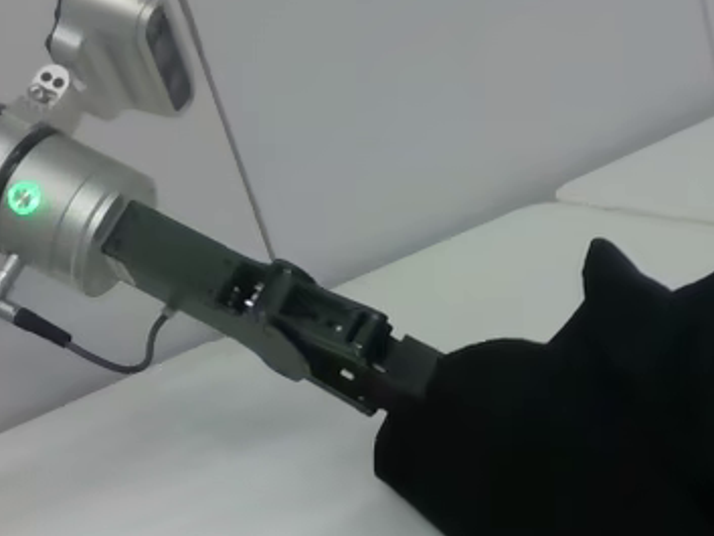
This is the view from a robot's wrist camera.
**farther from camera: pixel (201,369) or pixel (508,156)?**
pixel (508,156)

**farther from camera: pixel (587,75) or pixel (7,19)?**
pixel (587,75)

**farther from camera: pixel (69,395) or pixel (361,369)?**
pixel (69,395)

**Please tell me the depth of pixel (585,90) as seen from the camera. [inches]**
35.4

**Estimate, in the real 3D scene, the distance from pixel (508,156) to pixel (361,369). [inches]**
16.3

**How far from pixel (201,369) is pixel (69,395)? [inches]**
3.5

**Measure the straight-line distance from pixel (585,90) to pixel (7,19). [inches]**
16.1

